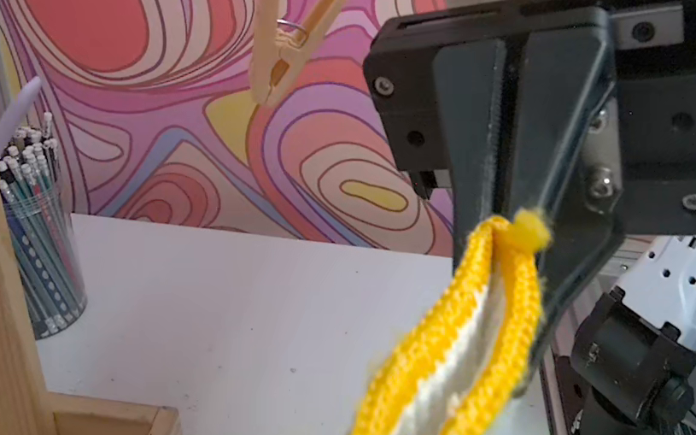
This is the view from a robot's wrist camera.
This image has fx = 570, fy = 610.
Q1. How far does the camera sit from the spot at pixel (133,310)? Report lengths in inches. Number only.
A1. 26.0

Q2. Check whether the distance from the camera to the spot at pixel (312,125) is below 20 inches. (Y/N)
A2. N.

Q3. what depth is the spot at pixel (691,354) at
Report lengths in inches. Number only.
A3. 16.9

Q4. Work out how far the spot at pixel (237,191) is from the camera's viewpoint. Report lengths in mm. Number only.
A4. 816

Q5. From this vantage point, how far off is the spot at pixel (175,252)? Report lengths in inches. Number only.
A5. 29.3

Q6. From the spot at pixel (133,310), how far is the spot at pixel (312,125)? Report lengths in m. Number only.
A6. 0.292

